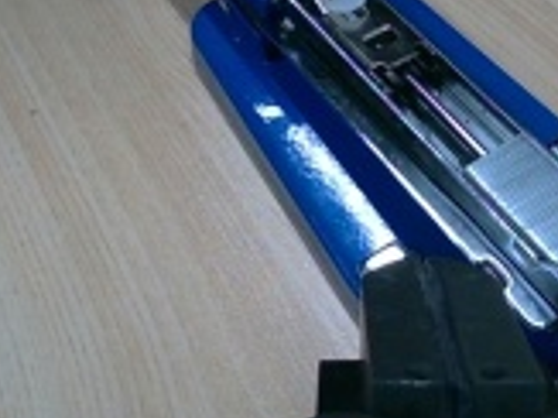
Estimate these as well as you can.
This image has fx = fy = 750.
From the look of it, the point at (x=275, y=340) is 14.7 centimetres from the camera.
The point at (x=285, y=53) lies at a distance from the point at (x=422, y=210) of about 4.9 centimetres.
Measured from the camera, the farther of the point at (x=285, y=53) and the point at (x=378, y=292) is the point at (x=285, y=53).
The distance from the point at (x=409, y=8) to the point at (x=289, y=220) is 5.6 centimetres.
Of the point at (x=114, y=299) and the point at (x=422, y=210), the one farther from the camera is the point at (x=114, y=299).
The photo places the point at (x=289, y=220) at a depth of 16.2 centimetres.
The distance between the camera and the point at (x=409, y=8) comes out to 17.1 centimetres.
